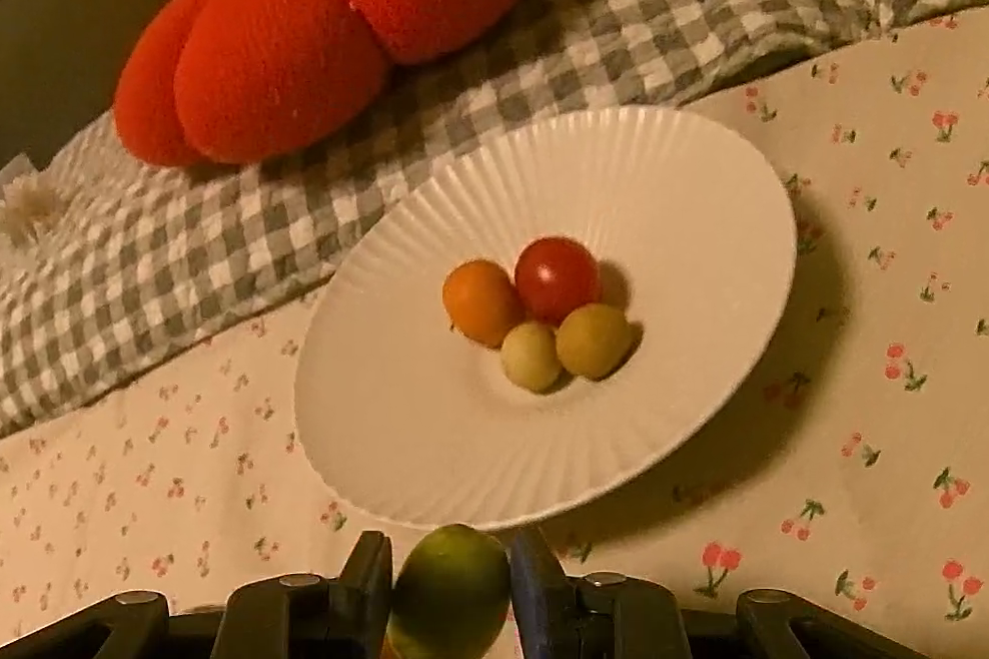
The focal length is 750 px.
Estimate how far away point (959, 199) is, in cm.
24.1
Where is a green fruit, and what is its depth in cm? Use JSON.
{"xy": [452, 586], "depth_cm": 12.4}
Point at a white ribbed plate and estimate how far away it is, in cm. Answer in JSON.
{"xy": [413, 428], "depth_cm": 29.8}
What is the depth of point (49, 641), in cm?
7.4
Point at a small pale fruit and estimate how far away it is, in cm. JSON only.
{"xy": [531, 365], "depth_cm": 28.5}
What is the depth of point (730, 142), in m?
0.273
